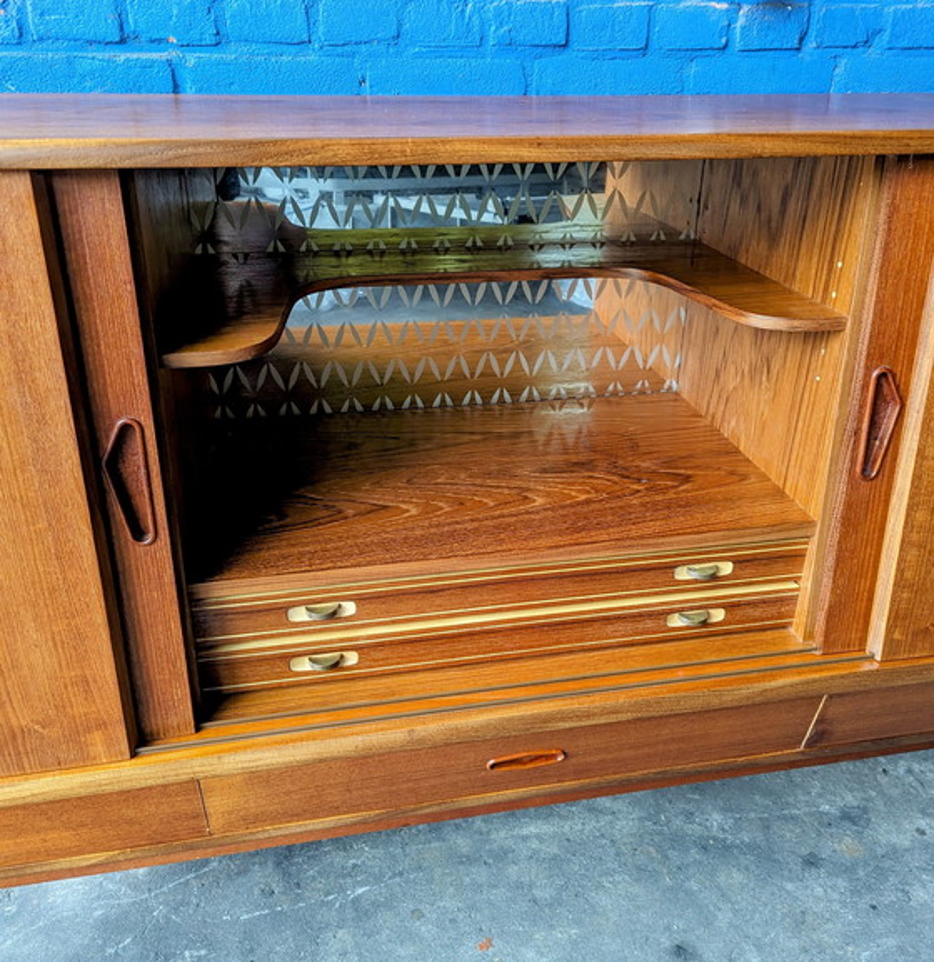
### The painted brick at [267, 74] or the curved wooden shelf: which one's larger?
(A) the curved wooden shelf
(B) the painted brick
A

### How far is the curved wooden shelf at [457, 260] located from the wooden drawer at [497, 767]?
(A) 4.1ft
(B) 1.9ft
B

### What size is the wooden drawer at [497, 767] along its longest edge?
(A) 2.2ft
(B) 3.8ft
A

